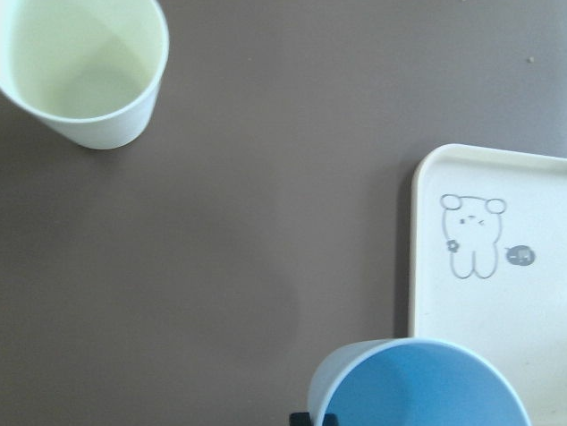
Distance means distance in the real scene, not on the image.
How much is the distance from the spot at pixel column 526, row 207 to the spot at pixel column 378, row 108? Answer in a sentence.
The straight-line distance between the spot at pixel column 526, row 207 and the spot at pixel column 378, row 108 is 14.8 cm.

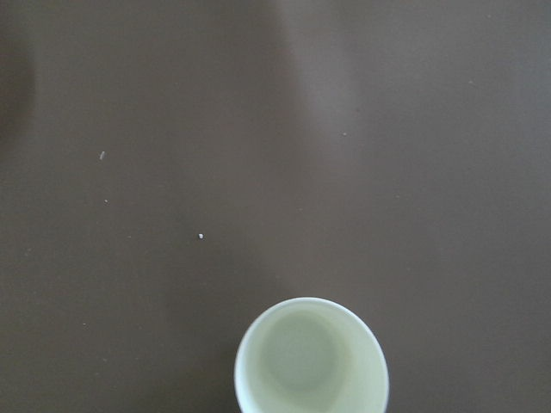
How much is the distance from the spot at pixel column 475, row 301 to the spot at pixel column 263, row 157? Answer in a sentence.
The straight-line distance between the spot at pixel column 475, row 301 and the spot at pixel column 263, row 157 is 19.0 cm.

